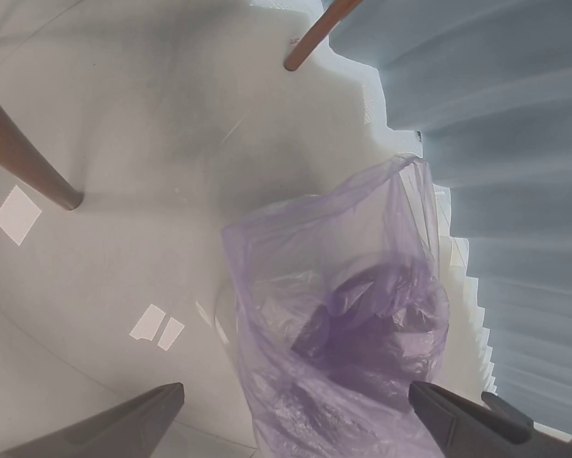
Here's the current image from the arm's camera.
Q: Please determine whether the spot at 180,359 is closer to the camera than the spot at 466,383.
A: yes
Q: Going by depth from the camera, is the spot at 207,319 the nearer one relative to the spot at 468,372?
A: yes
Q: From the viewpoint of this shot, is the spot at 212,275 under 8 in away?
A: no
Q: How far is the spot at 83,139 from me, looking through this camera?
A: 10.6 in
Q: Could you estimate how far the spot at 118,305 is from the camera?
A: 11.0 in
